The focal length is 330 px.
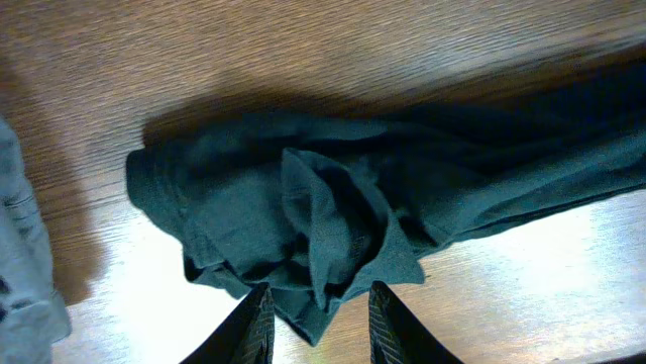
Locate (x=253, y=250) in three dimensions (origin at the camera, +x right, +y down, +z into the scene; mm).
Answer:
(-36, 34, 167)

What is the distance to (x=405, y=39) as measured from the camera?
0.521ft

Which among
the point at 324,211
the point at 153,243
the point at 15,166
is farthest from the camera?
the point at 153,243

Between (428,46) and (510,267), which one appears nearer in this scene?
(428,46)

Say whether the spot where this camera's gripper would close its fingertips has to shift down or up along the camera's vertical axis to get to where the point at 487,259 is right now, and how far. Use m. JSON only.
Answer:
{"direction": "down", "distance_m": 0.024}

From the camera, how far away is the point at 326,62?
6.35 inches

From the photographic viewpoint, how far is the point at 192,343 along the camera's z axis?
0.267 metres

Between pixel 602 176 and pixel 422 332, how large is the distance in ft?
0.560

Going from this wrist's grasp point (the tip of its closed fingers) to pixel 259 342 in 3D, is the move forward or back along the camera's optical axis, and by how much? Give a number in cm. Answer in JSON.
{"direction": "back", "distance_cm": 1.9}

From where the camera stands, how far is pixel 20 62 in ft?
0.490

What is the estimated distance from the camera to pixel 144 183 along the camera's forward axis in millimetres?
155

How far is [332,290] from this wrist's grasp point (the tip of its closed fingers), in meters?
0.073

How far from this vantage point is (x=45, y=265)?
0.188 meters

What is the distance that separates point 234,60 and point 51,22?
3.10 inches

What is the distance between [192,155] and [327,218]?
0.232ft

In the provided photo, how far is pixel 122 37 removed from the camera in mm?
148

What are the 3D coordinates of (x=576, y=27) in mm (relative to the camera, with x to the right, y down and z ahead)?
(127, -78, 163)

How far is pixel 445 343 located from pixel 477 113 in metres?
0.227

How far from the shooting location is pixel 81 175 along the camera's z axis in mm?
181

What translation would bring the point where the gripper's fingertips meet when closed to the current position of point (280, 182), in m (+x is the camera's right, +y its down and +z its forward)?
(-0.020, -0.034, 0.058)

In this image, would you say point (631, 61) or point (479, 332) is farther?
point (479, 332)

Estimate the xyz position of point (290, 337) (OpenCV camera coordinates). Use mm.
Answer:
(-29, 130, 274)

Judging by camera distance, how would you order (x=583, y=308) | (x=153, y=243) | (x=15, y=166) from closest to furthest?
(x=15, y=166) → (x=153, y=243) → (x=583, y=308)

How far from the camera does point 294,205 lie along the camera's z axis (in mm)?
152

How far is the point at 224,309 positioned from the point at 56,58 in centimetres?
18.9

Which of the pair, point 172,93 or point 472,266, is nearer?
point 172,93

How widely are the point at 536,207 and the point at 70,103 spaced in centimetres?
24.8
